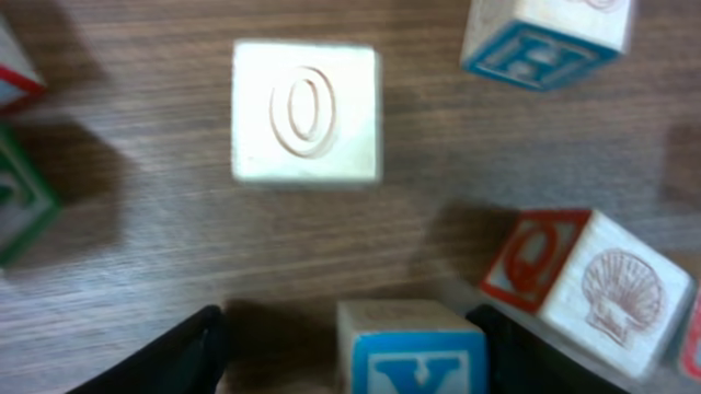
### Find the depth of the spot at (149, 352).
6.6 centimeters

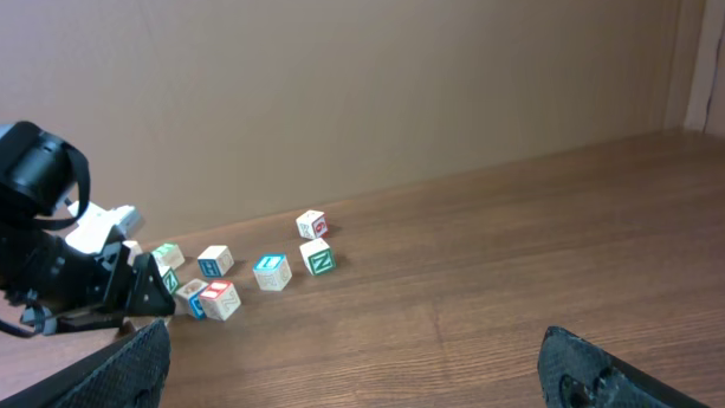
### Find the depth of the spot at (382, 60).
56.2 centimeters

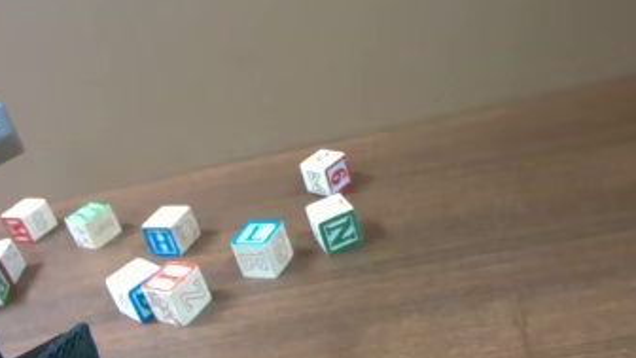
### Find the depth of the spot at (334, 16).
59.2 centimeters

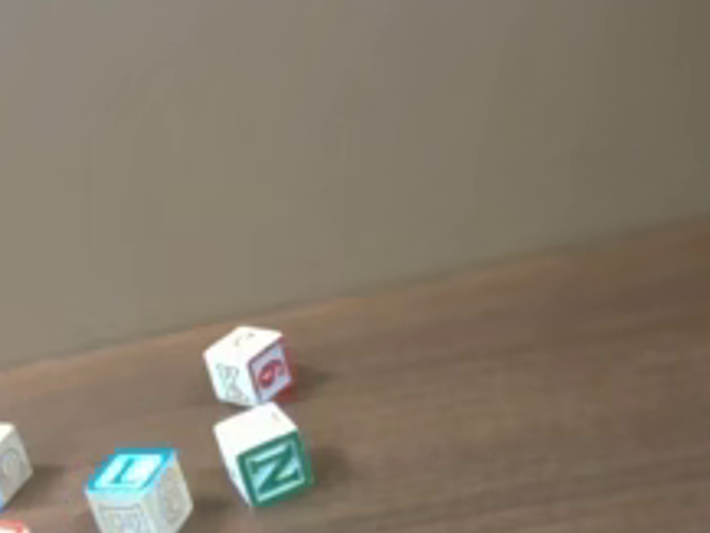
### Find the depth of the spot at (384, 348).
56.4 centimeters

